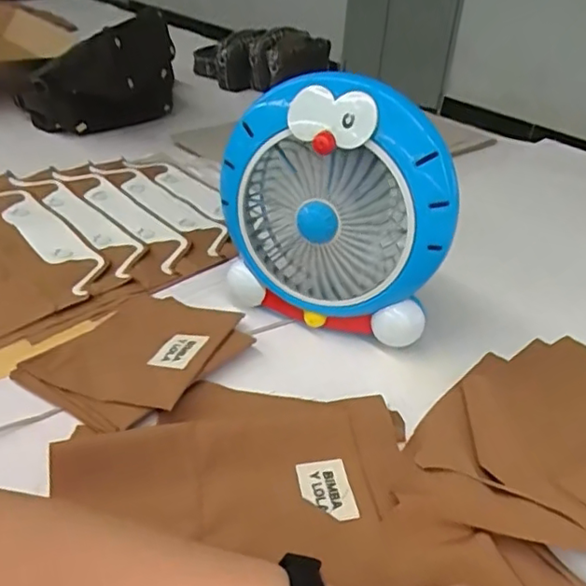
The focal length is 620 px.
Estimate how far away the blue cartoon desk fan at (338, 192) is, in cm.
66.3
